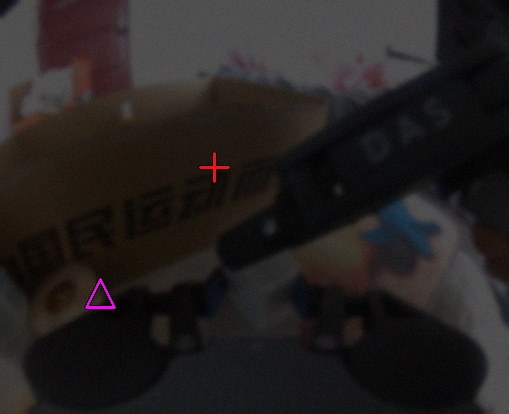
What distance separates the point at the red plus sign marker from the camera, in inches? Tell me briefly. Roughly 6.0 inches.
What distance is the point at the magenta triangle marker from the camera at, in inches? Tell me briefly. Roughly 4.1 inches.
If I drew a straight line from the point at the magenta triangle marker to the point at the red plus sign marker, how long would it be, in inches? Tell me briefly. Looks like 4.1 inches.
